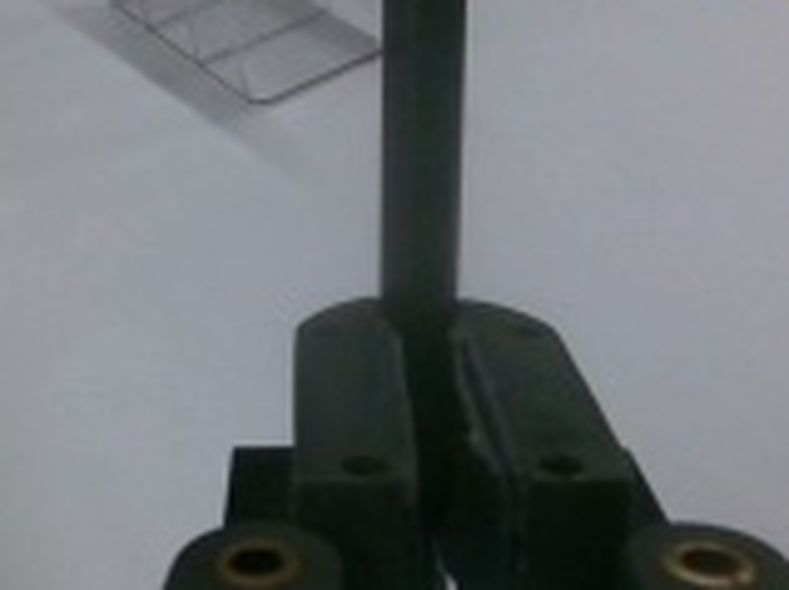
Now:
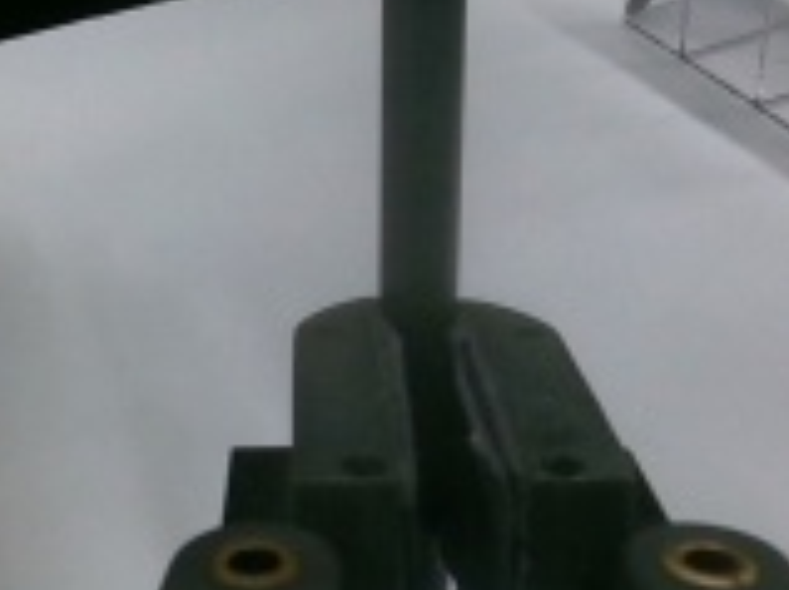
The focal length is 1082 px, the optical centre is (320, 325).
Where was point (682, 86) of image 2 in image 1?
[146, 53]
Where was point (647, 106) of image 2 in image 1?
[118, 74]
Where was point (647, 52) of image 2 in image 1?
[124, 26]
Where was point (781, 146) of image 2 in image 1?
[212, 96]
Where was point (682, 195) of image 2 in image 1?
[129, 148]
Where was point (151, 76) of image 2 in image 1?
out of view
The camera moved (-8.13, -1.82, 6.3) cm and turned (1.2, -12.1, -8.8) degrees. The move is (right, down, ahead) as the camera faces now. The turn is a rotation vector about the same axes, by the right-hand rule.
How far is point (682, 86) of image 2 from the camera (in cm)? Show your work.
Same point in image 1: (146, 53)
Lens distortion: small
Corrected for the turn = (146, 53) rotated by (-1.2, 12.1, 8.8) degrees = (417, 73)
Shift in x = 417 - 682 = -265 px
Pixels from centre = 417 - 320 = 97 px
Depth = (focal length · move right - pixels from centre · move ahead) / shift = (1082 · (-8.13) - 97 · 6.3) / (-265) = (-8796.66 - 611.1) / (-265) = -9407.76 / (-265) = 35.5 cm
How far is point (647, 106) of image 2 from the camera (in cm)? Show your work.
Same point in image 1: (118, 74)
Lens distortion: small
Corrected for the turn = (118, 74) rotated by (-1.2, 12.1, 8.8) degrees = (386, 91)
Shift in x = 386 - 647 = -261 px
Pixels from centre = 386 - 320 = 66 px
Depth = (focal length · move right - pixels from centre · move ahead) / shift = (1082 · (-8.13) - 66 · 6.3) / (-261) = (-8796.66 - 415.8) / (-261) = -9212.46 / (-261) = 35.3 cm
